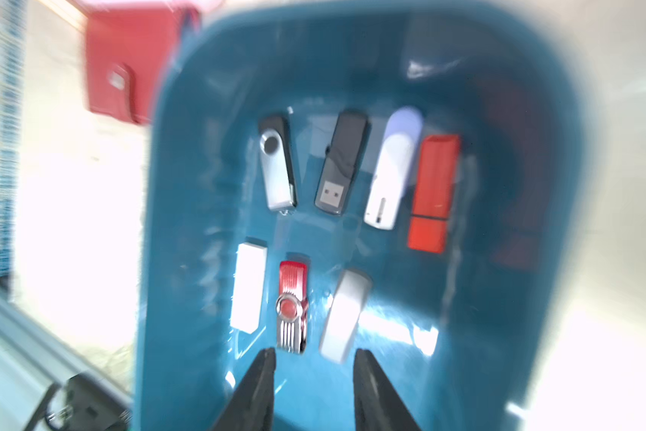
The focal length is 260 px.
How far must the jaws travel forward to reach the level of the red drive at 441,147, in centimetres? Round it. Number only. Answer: 7
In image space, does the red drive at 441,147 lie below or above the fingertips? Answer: above
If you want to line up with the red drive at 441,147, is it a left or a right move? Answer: right
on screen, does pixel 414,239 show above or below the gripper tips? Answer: above
